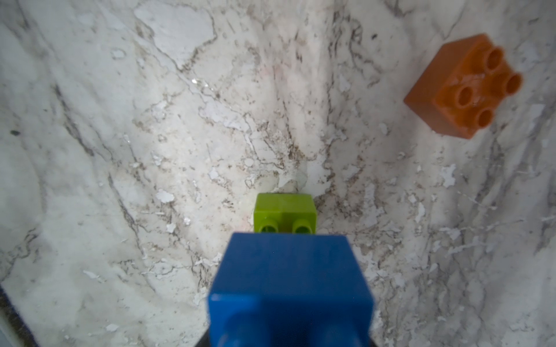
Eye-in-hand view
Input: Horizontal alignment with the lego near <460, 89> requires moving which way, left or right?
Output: right
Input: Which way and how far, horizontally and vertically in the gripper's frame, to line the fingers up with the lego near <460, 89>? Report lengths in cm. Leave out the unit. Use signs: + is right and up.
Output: (7.7, 8.0)
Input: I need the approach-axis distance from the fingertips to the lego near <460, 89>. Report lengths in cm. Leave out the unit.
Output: 2.8
